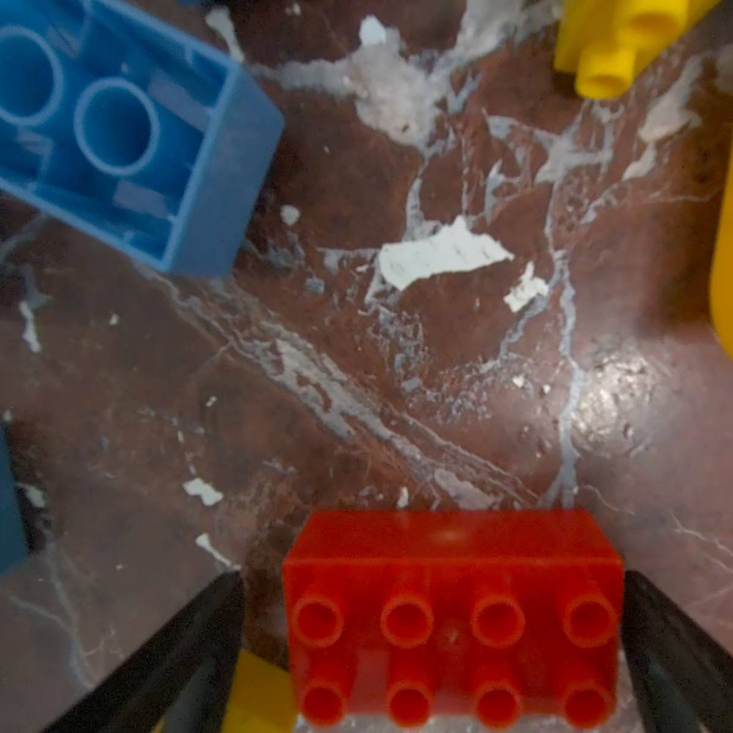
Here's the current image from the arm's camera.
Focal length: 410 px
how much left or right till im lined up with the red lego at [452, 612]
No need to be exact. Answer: right: 5 millimetres
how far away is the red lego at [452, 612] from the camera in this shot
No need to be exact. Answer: 77 millimetres
